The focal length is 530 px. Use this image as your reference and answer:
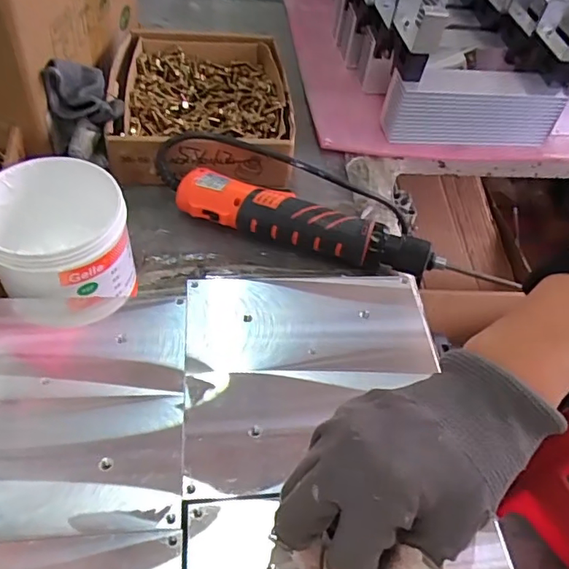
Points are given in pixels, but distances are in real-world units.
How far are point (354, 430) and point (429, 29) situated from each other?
0.431 metres

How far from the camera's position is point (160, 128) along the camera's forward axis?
548mm

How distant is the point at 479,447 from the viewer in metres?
0.223

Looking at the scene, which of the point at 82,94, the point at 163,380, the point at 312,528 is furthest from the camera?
the point at 82,94

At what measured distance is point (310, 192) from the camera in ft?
1.774

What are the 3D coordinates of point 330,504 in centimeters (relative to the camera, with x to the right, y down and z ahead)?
(1.9, 9.3, 22.5)

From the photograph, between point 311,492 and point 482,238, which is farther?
point 482,238

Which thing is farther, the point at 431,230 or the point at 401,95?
the point at 431,230

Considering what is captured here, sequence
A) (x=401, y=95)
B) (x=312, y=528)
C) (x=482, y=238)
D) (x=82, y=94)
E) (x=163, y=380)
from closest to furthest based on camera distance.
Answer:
(x=312, y=528) < (x=163, y=380) < (x=82, y=94) < (x=401, y=95) < (x=482, y=238)

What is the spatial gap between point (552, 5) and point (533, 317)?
46.3cm

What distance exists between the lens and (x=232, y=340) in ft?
1.210

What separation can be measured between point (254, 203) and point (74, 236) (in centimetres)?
15.1

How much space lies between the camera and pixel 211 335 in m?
0.367

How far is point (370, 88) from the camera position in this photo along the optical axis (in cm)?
67.6

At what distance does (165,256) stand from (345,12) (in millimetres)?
468

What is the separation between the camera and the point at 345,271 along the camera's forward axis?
464 mm

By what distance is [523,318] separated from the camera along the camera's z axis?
0.263 m

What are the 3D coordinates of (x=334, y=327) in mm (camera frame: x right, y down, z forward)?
(37, 32, 391)

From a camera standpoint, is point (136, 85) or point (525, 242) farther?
point (525, 242)

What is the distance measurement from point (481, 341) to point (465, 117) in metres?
0.389

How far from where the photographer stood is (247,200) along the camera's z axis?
461mm

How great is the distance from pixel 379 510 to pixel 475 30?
0.654 meters

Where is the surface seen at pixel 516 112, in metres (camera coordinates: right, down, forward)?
(0.253, -0.187, 0.578)
